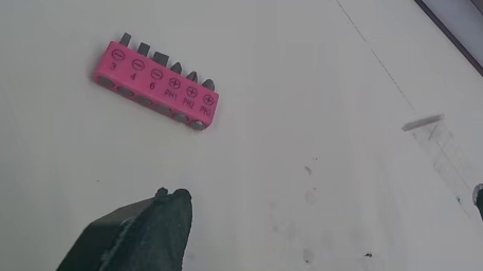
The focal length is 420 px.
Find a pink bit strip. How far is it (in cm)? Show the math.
Position in the image: (159, 83)
Opposite edges: (103, 54), (216, 111)
Size in pixels = √((216 − 103)² + (111 − 54)²) = 127 px
True size ≈ 4.7 cm
Depth = focal length × true size / size in pixels = 420 × 4.7 / 127 = 15.5 cm
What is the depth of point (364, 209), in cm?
21.6
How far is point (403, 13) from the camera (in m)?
0.315
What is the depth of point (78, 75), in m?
0.145
